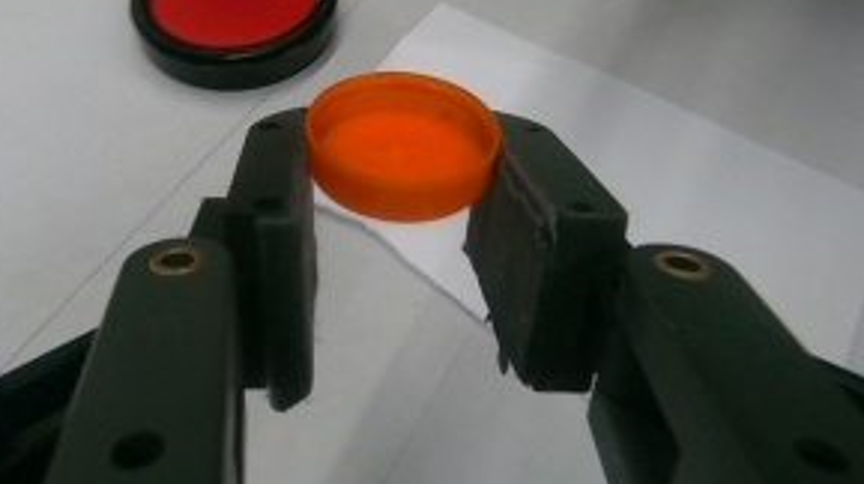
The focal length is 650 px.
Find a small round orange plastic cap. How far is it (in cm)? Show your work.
Location: (405, 144)
Opposite edges: (309, 147), (497, 147)
Apparent size = 497 − 309 = 188 px
Real size ≈ 2.4 cm
Depth = focal length × real size / apparent size = 650 × 2.4 / 188 = 8.3 cm
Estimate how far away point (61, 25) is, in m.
0.225
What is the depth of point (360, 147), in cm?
8.4
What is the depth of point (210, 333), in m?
0.063
